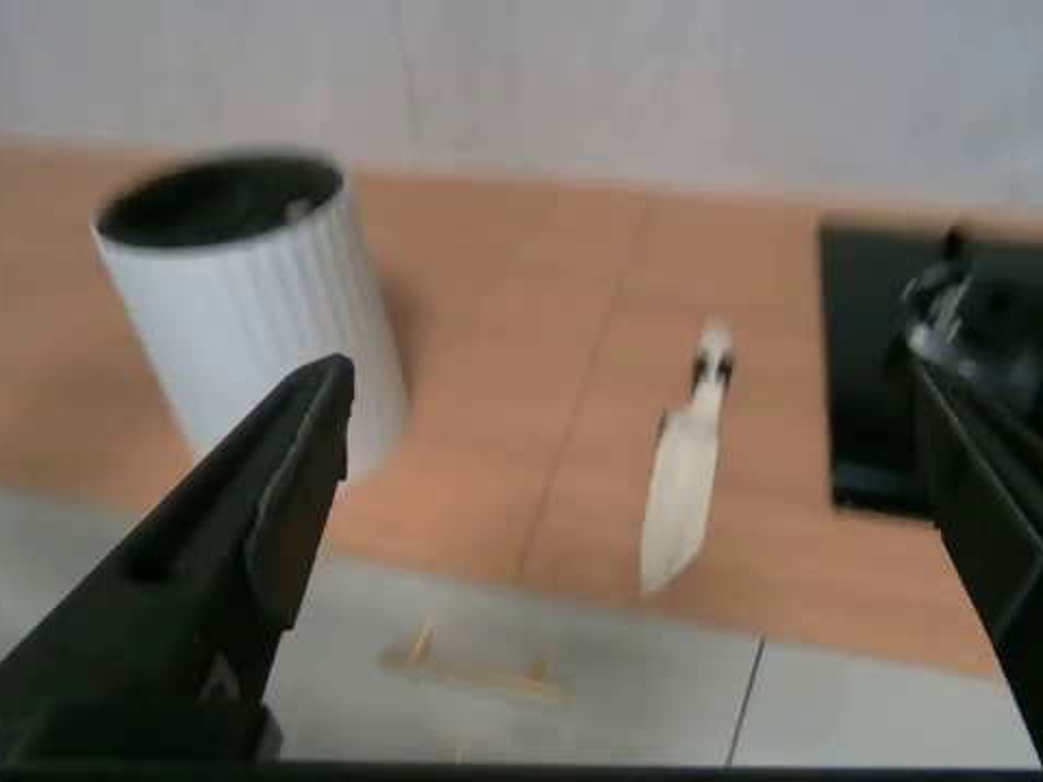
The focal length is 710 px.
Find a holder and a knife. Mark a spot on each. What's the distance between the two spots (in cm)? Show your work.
Holder: pixel (255, 292), depth ≈ 38.4 cm
Knife: pixel (683, 465), depth ≈ 49.7 cm
Gap across the image ≈ 27.1 cm
Depth gap = 49.7 - 38.4 = 11.3 cm
Straight-line distance = √(gap across the image² + depth gap²) = √(27.1² + 11.3²) = 29.4 cm
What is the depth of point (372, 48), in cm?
85.9
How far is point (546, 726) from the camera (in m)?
0.40
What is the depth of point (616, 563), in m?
0.45
